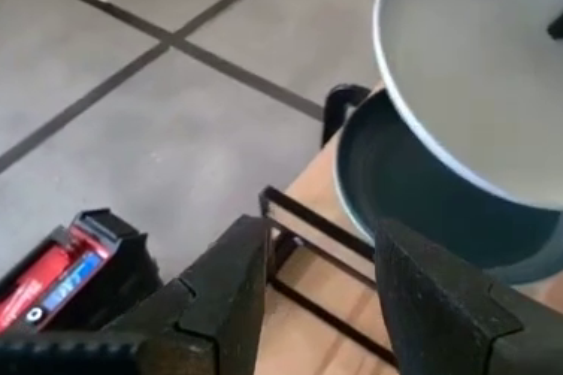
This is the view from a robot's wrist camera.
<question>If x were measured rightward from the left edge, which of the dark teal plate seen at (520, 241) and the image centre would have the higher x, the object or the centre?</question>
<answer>The object</answer>
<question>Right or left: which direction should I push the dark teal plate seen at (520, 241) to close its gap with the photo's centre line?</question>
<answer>Left</answer>
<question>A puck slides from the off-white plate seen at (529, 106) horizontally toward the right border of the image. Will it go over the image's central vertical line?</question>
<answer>No</answer>
